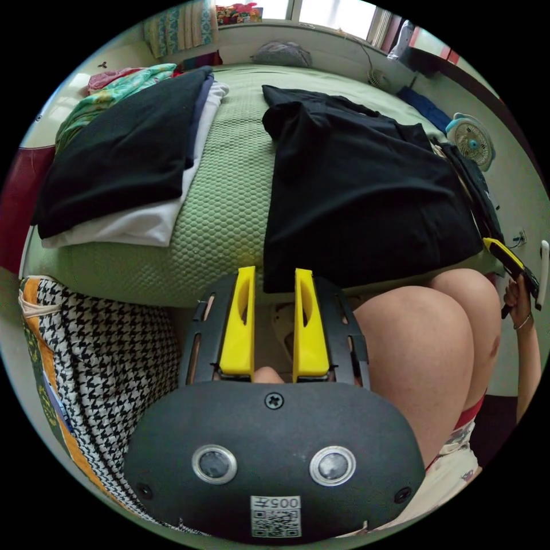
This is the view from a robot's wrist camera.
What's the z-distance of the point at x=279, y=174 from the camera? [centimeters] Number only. 19.0
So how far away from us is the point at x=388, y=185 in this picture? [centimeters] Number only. 19.5
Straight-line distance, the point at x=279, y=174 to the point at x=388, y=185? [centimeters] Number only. 17.5
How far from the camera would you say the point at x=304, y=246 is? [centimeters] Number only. 19.4
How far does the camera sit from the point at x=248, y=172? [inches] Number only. 7.6
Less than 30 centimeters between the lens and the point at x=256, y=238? yes
